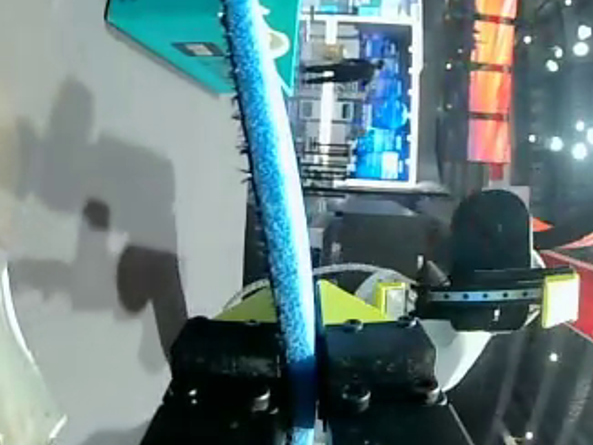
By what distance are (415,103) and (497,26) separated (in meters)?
2.065

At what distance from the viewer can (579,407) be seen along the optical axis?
398.4cm

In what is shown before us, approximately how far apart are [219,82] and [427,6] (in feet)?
20.497

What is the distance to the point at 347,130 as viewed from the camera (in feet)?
18.602

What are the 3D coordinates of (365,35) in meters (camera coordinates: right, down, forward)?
(1.117, -3.009, 5.666)

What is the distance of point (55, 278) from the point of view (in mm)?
317

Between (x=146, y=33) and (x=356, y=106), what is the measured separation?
18.742ft

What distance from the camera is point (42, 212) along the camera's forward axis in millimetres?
293

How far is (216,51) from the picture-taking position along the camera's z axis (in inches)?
16.56

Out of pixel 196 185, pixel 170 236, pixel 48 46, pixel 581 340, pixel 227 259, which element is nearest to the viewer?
pixel 48 46

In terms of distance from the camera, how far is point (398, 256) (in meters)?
2.579

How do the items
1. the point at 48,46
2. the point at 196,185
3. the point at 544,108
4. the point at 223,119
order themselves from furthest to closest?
the point at 544,108, the point at 223,119, the point at 196,185, the point at 48,46

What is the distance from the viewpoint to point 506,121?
5609 millimetres

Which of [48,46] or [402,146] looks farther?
[402,146]

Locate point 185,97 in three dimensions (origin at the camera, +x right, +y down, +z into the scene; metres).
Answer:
(-0.172, -0.183, 0.547)

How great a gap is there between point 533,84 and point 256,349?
275.67 inches

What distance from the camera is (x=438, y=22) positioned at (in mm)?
5429

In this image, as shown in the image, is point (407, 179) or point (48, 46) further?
point (407, 179)

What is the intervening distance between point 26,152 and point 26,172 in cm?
1.7

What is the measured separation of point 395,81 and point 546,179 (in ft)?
9.795

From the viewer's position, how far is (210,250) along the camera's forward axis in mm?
736

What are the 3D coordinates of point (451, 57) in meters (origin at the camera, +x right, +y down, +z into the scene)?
(2.557, -2.642, 5.551)

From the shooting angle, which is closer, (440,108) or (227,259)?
(227,259)
